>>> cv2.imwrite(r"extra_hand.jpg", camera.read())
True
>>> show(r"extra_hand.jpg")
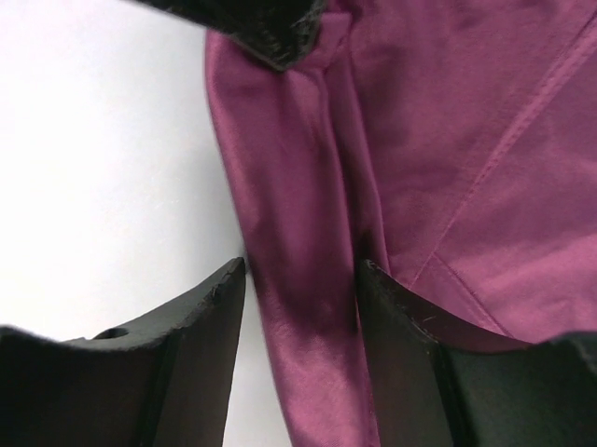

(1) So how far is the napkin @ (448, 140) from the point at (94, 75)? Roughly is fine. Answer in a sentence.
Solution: As the crow flies, the napkin @ (448, 140) to the point at (94, 75) is 14 cm.
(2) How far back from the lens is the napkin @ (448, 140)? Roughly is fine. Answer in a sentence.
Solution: Measured from the camera, the napkin @ (448, 140) is 14 cm away.
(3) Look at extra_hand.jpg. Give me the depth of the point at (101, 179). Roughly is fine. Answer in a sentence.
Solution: Looking through the camera, the point at (101, 179) is about 15 cm away.
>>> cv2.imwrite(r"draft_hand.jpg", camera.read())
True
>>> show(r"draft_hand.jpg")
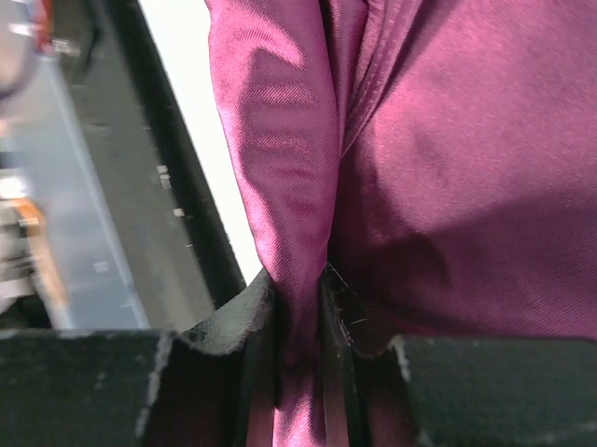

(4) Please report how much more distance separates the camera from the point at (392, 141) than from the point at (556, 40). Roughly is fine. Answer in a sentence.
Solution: The depth of the point at (392, 141) minus the depth of the point at (556, 40) comes out to 3 cm.
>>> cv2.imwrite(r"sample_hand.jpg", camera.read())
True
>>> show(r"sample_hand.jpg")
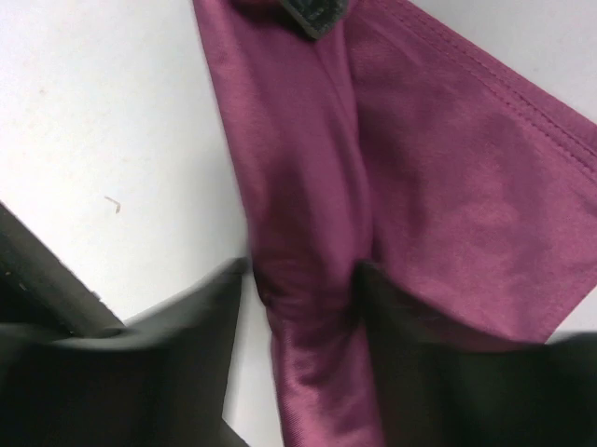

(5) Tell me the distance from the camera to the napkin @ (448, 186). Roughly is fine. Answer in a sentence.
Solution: The napkin @ (448, 186) is at a depth of 15 cm.
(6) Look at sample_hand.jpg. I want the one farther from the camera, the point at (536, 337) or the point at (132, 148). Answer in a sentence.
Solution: Of the two, the point at (536, 337) and the point at (132, 148), the farther is the point at (536, 337).
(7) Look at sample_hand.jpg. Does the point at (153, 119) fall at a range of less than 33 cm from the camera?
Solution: yes
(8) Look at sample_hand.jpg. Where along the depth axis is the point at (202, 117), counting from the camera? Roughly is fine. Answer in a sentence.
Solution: The point at (202, 117) sits 14 cm from the camera.
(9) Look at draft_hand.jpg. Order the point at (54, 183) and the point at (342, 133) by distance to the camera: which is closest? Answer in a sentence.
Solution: In the comparison between the point at (54, 183) and the point at (342, 133), the closer to the camera is the point at (342, 133).
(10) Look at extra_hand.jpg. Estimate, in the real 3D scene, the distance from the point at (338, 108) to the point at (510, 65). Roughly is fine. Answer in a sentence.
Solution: Going straight from the point at (338, 108) to the point at (510, 65) covers 7 cm.
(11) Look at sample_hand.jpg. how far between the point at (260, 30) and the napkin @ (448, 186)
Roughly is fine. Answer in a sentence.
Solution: Taking depth into account, the point at (260, 30) and the napkin @ (448, 186) are 9 cm apart.
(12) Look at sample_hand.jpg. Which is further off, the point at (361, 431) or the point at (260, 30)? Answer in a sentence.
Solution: Between the point at (361, 431) and the point at (260, 30), the more distant from the lens is the point at (361, 431).
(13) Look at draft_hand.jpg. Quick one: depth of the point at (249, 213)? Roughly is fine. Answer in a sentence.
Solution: From where the picture was taken, the point at (249, 213) is about 12 cm away.
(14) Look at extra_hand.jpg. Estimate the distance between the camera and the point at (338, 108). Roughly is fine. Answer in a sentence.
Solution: The point at (338, 108) has a depth from the camera of 14 cm.
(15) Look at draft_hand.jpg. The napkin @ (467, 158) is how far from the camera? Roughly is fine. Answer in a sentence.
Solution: The picture puts the napkin @ (467, 158) at a depth of 11 cm.
